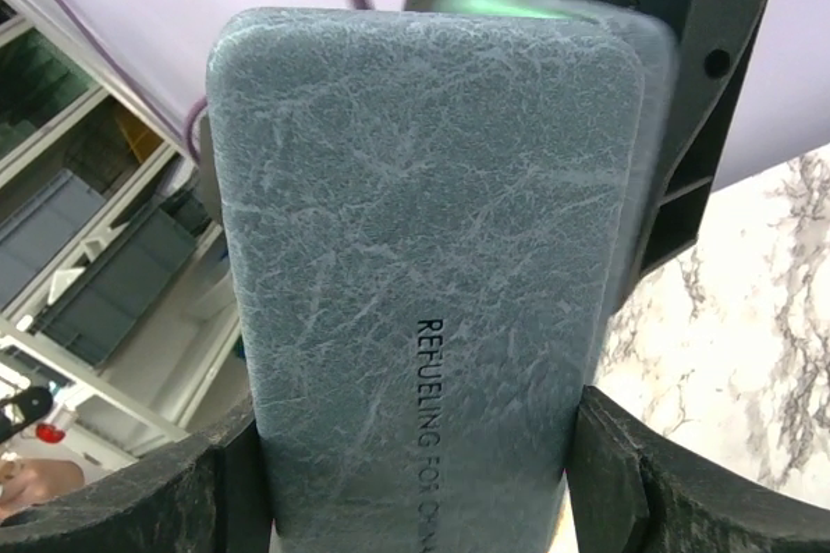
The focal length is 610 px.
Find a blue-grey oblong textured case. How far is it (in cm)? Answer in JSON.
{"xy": [424, 153], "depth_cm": 8.9}
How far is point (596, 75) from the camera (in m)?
0.088
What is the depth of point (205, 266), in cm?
262.3
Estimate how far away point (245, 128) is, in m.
0.083
